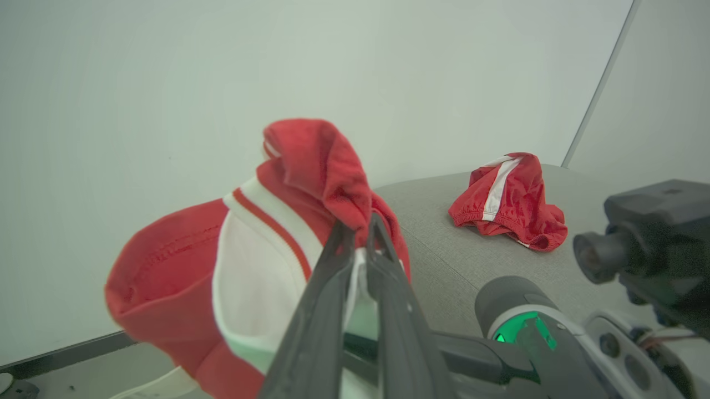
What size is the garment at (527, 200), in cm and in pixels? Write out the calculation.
Physical size ≈ 17.8 cm
Opposite edges: (469, 183), (561, 210)
Size in pixels = √((561 − 469)² + (210 − 183)²) = 96 px
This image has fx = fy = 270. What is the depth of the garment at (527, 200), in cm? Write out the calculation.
Depth = focal length × physical size / size in pixels = 270 × 17.8 / 96 = 50.1 cm
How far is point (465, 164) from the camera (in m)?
0.987
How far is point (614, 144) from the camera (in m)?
1.030
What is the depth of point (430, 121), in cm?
78.2
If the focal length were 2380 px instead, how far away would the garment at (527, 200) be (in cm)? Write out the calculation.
Depth = focal length × physical size / size in pixels = 2380 × 17.8 / 96 = 441.3 cm
